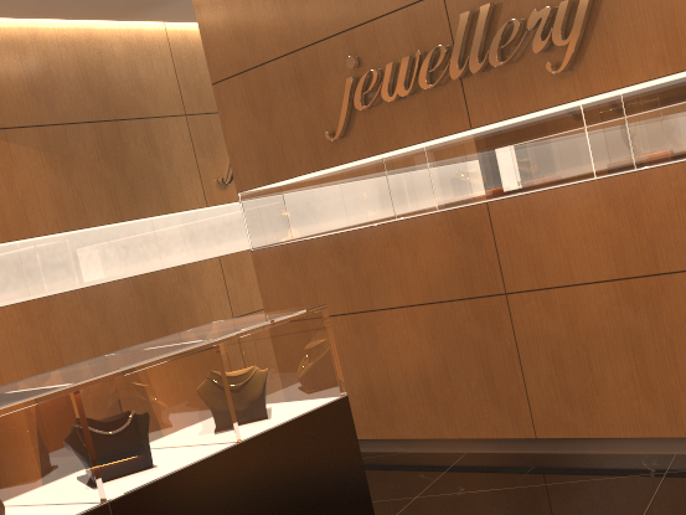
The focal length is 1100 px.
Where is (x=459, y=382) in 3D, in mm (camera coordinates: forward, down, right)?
(6406, 735, 685)

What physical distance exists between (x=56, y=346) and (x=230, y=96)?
2.06 meters

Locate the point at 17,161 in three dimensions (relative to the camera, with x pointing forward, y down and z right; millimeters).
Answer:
(7557, -637, -2181)

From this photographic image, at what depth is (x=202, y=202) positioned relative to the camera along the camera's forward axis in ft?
29.2

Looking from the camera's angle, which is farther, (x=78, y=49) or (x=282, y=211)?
(x=78, y=49)

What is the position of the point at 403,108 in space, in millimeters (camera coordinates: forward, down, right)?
(6332, -848, 350)

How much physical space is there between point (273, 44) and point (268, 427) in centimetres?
366

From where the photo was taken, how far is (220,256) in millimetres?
8954

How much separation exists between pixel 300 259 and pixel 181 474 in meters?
3.74

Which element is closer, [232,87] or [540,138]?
[540,138]

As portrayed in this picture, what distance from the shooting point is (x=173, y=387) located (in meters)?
3.60

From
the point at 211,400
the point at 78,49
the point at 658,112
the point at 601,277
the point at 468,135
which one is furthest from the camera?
the point at 78,49

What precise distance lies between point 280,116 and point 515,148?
6.11ft

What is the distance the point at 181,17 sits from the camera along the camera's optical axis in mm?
8719

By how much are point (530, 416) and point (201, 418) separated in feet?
9.33

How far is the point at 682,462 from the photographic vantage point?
17.4 feet

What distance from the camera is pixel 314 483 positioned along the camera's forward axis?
4073mm

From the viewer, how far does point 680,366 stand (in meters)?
5.32

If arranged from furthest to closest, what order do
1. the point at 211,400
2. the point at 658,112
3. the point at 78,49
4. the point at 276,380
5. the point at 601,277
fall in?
the point at 78,49 → the point at 601,277 → the point at 658,112 → the point at 276,380 → the point at 211,400

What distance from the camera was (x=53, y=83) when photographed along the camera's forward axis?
25.9ft

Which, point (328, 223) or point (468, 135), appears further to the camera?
point (328, 223)

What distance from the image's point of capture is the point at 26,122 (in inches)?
302

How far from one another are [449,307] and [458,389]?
0.49 m
